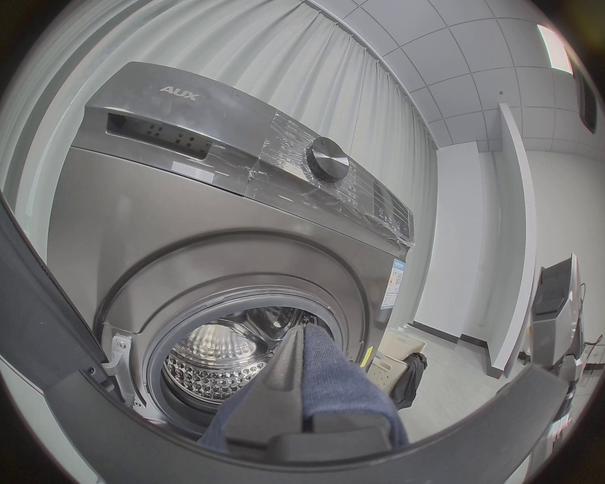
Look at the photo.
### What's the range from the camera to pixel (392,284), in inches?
12.8 in

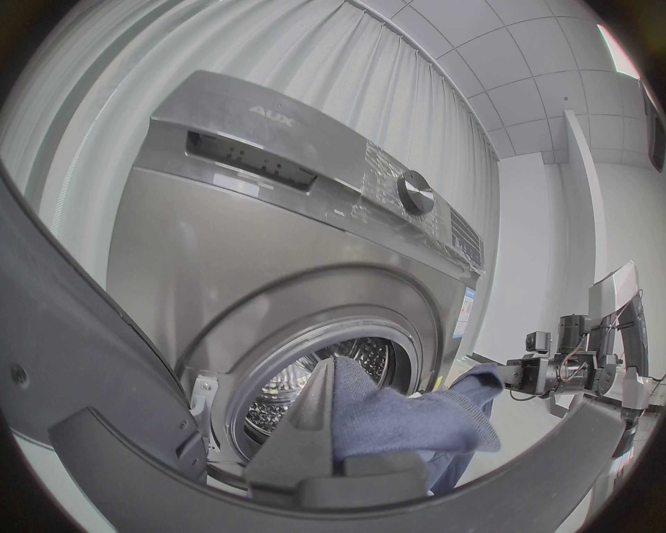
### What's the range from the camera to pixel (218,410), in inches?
5.8 in

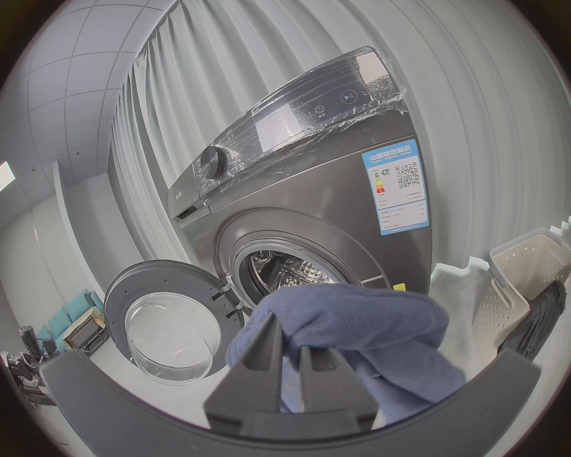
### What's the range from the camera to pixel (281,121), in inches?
7.2 in

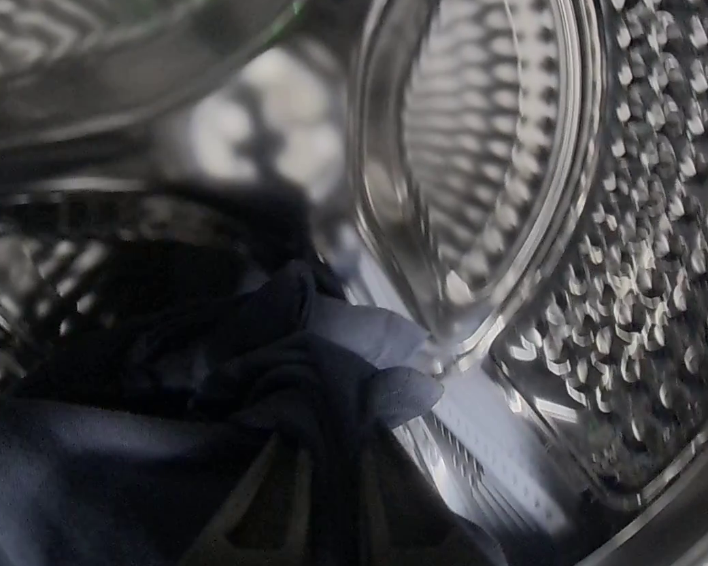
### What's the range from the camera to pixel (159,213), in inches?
6.8 in

